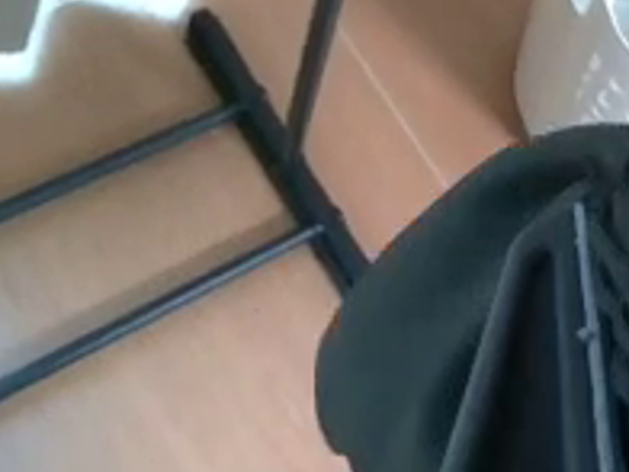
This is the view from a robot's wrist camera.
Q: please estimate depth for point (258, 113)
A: 121.7 cm
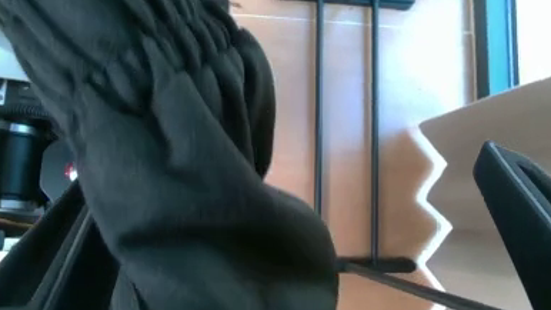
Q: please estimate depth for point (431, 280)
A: 122.2 cm
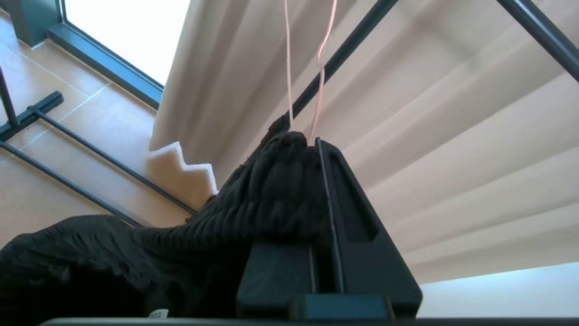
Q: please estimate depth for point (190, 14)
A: 78.4 cm
